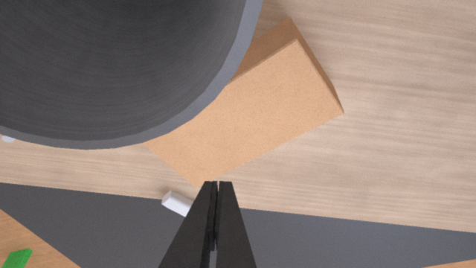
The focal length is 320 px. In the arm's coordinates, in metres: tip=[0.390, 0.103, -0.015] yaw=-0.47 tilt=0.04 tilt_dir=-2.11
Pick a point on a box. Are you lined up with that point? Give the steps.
Box: at (253, 109)
Spot straight below the gripper: (225, 118)
Gap right in the image ~ 0.016 m
Gap up in the image ~ 0.006 m
Image right, in the arm's axes = (cos(yaw), sin(yaw)) = (cos(-0.47), sin(-0.47)) = (0.892, -0.453)
Image up, in the arm's axes = (-sin(yaw), cos(yaw)) = (0.453, 0.892)
Move = gap right * image right + gap up * image up = 0.016 * (0.892, -0.453) + 0.006 * (0.453, 0.892) = (0.017, -0.002) m
Goal = tip + move = (0.390, 0.103) + (0.017, -0.002) = (0.407, 0.101) m
Distance to move = sqrt(0.017**2 + (-0.002)**2) = 0.017 m
Lined up (within 0.02 m)? 0.017 < 0.02, so yes
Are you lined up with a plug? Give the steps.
Plug: at (177, 202)
Spot straight below the gripper: (225, 118)
Gap right in the image ~ -0.042 m
Gap up in the image ~ -0.101 m
Image right, in the arm's axes = (cos(yaw), sin(yaw)) = (cos(-0.47), sin(-0.47)) = (0.892, -0.453)
Image up, in the arm's axes = (-sin(yaw), cos(yaw)) = (0.453, 0.892)
Move = gap right * image right + gap up * image up = -0.042 * (0.892, -0.453) + (-0.101) * (0.453, 0.892) = (-0.083, -0.071) m
Goal = tip + move = (0.390, 0.103) + (-0.083, -0.071) = (0.307, 0.032) m
Distance to move = sqrt((-0.083)**2 + (-0.071)**2) = 0.109 m
Lined up (within 0.02 m)? 0.109 >= 0.02, so no
